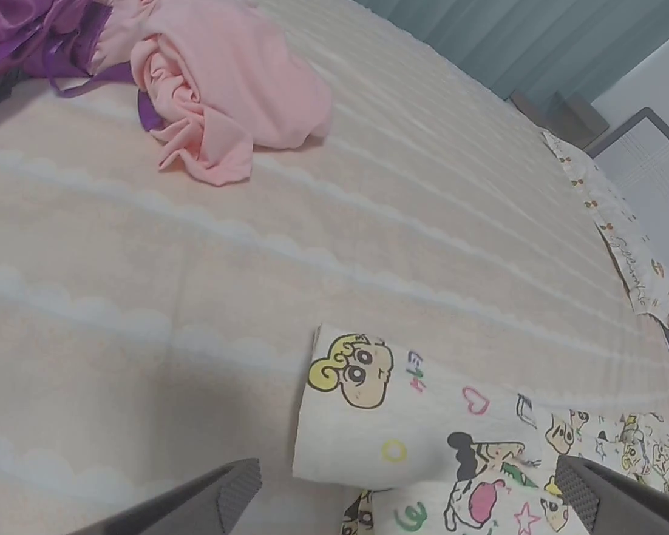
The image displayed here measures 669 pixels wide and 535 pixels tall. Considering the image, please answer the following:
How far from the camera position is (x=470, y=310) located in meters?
0.26

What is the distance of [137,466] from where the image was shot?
0.11 metres

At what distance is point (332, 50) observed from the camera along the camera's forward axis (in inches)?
18.73

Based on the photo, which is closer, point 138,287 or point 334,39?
point 138,287

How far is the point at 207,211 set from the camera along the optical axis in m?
0.21

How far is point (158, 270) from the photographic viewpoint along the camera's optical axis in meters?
0.17

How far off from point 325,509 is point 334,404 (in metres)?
0.06

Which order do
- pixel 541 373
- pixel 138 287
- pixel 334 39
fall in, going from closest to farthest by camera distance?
pixel 138 287
pixel 541 373
pixel 334 39

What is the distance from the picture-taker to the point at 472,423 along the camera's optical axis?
160 millimetres

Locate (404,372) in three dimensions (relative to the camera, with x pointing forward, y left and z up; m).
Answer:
(0.171, -0.039, -0.060)

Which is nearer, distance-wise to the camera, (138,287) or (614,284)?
(138,287)

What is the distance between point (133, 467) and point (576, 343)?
45.3 centimetres

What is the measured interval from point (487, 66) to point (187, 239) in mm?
1605

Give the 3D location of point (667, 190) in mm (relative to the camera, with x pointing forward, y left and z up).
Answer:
(789, -1257, 361)

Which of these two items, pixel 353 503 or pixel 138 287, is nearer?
pixel 353 503

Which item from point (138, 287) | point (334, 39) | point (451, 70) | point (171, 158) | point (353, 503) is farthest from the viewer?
point (451, 70)

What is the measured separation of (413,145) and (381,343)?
0.997 ft

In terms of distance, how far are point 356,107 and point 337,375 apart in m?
0.34

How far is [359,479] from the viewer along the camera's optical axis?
131 millimetres

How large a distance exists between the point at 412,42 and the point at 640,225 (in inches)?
42.12

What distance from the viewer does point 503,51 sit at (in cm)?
116.5

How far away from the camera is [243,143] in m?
0.23

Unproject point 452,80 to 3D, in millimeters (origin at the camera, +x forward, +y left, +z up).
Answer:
(781, -303, 536)
